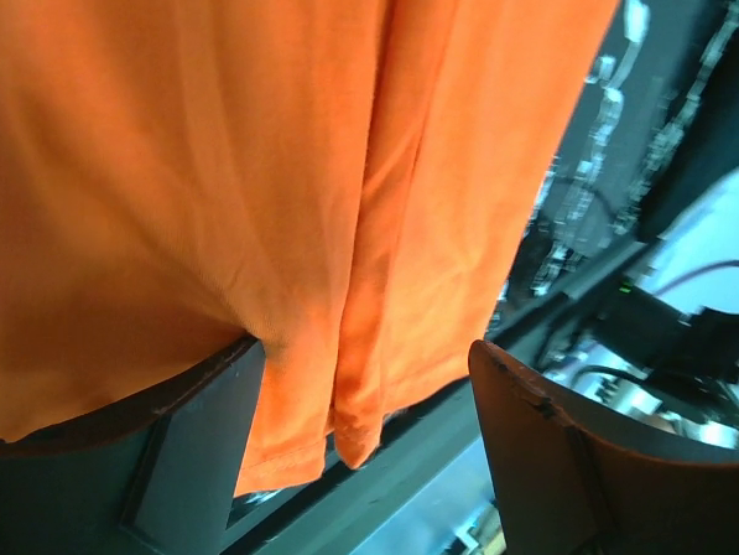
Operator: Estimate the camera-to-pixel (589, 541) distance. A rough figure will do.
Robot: roughly 0.07 meters
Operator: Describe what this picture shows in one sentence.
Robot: A close-up of orange fabric hanging in folds by two dark gripper fingers, with a cluttered, blurry background of dark surfaces, cables and shiny items.
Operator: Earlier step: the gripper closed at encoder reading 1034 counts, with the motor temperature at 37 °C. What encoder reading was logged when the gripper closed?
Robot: 1034 counts
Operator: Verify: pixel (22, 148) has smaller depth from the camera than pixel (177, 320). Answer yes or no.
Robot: yes
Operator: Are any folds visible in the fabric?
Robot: Yes, there are folds.
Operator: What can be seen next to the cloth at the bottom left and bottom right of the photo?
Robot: Dark gripper fingers
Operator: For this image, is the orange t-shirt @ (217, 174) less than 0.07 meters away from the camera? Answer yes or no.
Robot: no
